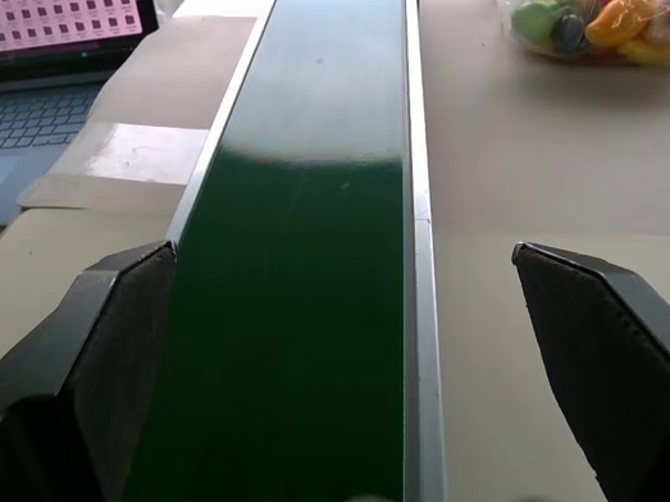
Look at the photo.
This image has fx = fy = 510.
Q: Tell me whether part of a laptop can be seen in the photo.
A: Yes, part of a laptop is visible at the upper left.
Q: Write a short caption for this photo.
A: Gripper above a green conveyor belt
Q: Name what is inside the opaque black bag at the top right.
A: The bag is clear, not black; it holds colorful fruit-like items.
Q: does the green conveyor belt at column 305, row 233 sit further than 9 inches away from the lens
Write 1 for yes and 0 for no.
A: 0
